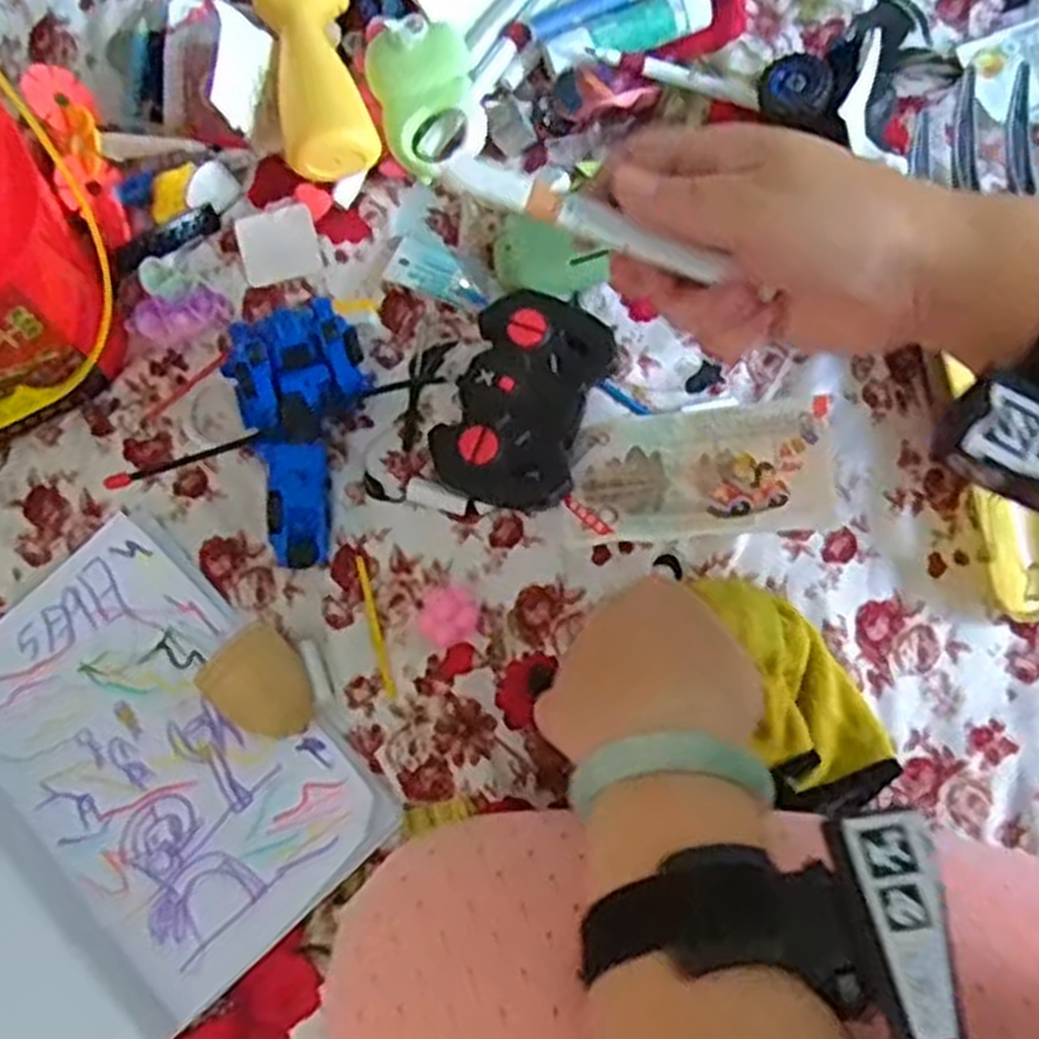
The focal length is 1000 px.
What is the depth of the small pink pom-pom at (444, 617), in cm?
49.2
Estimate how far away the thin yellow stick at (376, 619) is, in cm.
50.3
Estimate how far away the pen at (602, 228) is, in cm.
35.5
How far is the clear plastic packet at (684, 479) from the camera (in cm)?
48.2
